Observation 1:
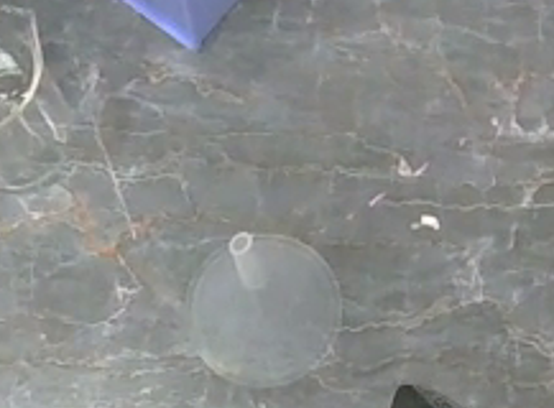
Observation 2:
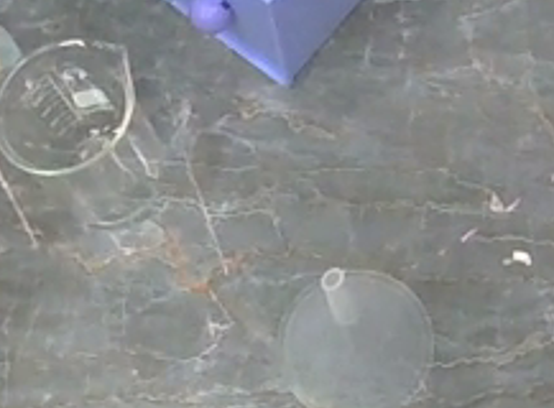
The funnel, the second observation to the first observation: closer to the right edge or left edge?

left edge

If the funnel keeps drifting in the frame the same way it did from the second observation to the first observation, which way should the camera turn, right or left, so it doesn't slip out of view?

left

